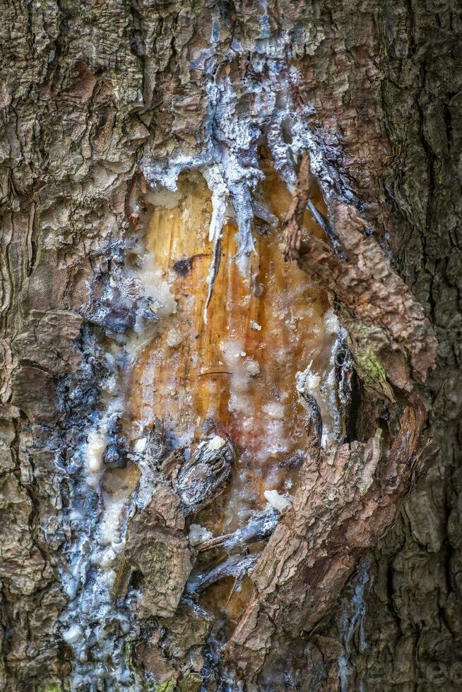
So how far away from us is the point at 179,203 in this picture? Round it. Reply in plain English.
Somewhere near 43 centimetres.
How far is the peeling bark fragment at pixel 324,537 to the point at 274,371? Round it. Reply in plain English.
approx 8 centimetres
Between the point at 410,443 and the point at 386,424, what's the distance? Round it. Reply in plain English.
Around 2 centimetres.
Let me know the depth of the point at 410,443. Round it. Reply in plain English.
Somewhere near 41 centimetres.
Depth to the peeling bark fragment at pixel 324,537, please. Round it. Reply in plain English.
Roughly 41 centimetres from the viewpoint.
